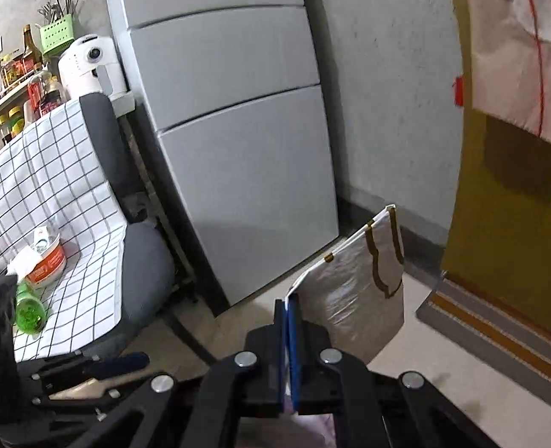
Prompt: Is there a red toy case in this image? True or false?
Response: False

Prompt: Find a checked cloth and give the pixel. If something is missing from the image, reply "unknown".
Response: (70, 195)

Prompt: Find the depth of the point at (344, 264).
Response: 0.131 meters

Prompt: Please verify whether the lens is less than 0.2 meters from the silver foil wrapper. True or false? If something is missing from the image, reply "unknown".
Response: True

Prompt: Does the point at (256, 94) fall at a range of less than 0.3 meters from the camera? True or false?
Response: False

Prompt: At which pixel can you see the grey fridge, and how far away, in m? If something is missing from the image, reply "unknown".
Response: (240, 161), 0.678 meters

